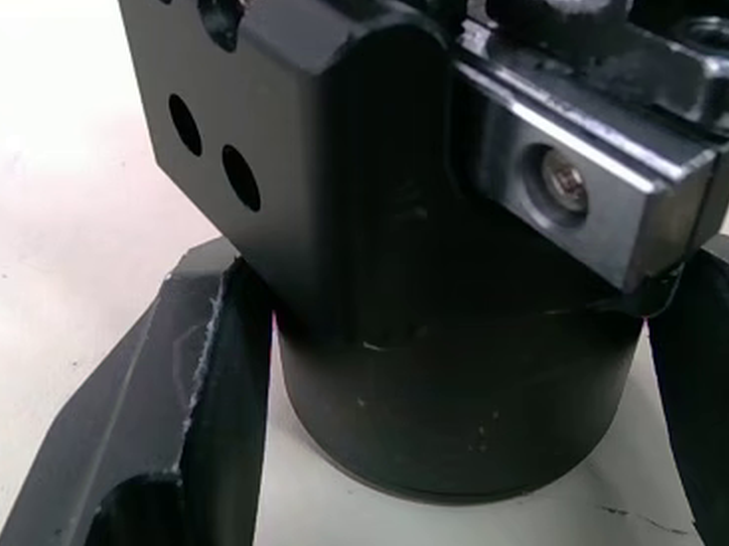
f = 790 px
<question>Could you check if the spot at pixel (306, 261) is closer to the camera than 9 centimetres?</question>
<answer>Yes.</answer>
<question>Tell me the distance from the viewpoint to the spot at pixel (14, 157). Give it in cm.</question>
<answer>14.0 centimetres.</answer>
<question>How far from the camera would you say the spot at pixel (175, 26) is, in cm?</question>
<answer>6.5 centimetres.</answer>
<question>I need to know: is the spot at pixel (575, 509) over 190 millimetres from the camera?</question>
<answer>No.</answer>
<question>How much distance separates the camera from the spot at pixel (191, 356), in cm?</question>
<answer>6.7 centimetres.</answer>
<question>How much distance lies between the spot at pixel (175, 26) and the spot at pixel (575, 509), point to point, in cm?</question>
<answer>6.9 centimetres.</answer>
